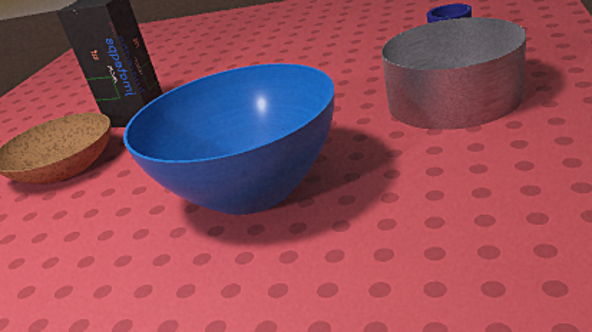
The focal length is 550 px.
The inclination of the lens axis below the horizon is 29 degrees.
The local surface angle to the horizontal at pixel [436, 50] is 89 degrees.
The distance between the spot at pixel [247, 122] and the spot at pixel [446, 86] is 18 cm.
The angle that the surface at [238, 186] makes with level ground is 64 degrees.
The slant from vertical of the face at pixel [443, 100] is 1 degree.
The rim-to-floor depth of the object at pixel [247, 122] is 8 cm.
